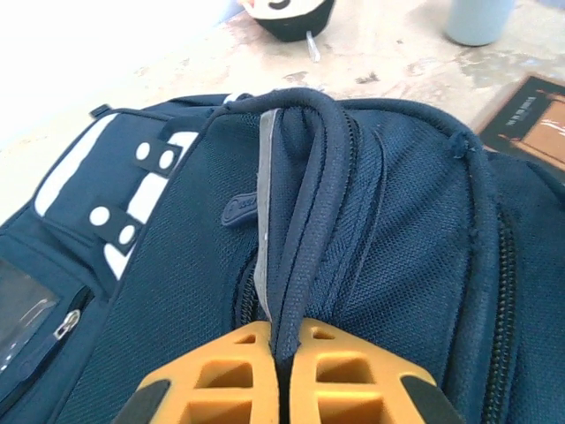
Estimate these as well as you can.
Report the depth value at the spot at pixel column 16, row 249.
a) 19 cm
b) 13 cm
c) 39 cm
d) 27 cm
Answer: d
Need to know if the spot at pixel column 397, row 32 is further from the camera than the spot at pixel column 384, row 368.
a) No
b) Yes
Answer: b
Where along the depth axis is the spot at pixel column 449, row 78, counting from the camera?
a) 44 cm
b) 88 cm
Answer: a
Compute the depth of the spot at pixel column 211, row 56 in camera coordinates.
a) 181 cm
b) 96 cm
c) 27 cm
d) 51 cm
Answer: d
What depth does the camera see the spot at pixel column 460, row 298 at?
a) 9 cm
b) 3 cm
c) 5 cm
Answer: a
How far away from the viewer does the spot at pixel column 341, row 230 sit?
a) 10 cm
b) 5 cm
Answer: a
